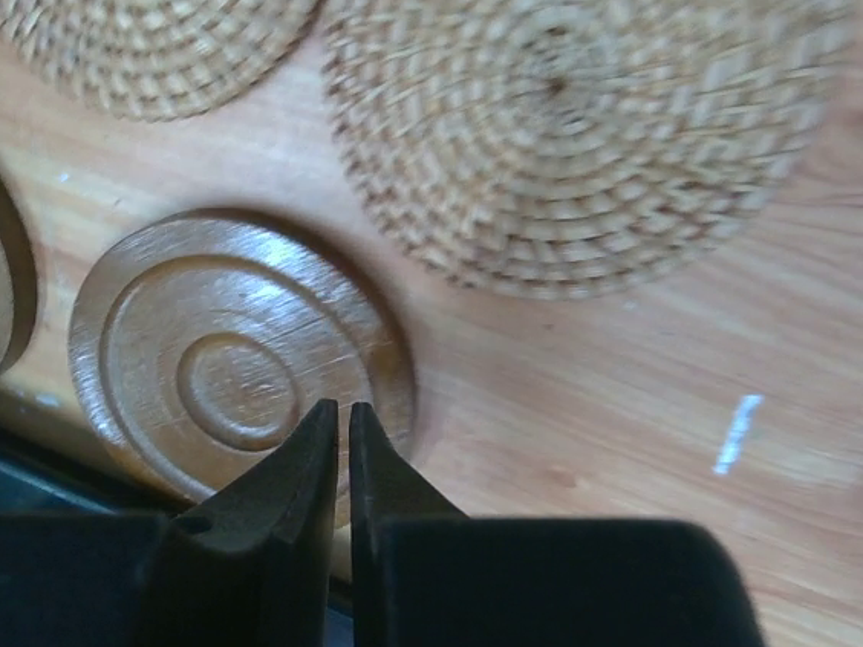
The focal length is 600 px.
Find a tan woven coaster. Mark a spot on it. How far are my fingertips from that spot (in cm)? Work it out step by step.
Where the fingertips would meet: pixel (343, 417), depth ~ 14.9 cm
Tan woven coaster: pixel (554, 136), depth ~ 13.4 cm
Ahead = object depth - fingertip depth = 13.4 - 14.9 = -1.5 cm
Right of the fingertips ~ 4.8 cm
Down from the fingertips ~ -6.5 cm
Straight-line distance = sqrt(ahead**2 + right**2 + down**2) = sqrt((-1.5)**2 + 4.8**2 + (-6.5)**2) = 8.2 cm
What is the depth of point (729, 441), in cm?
16.0
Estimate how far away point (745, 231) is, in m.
0.137
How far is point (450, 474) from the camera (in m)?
0.185
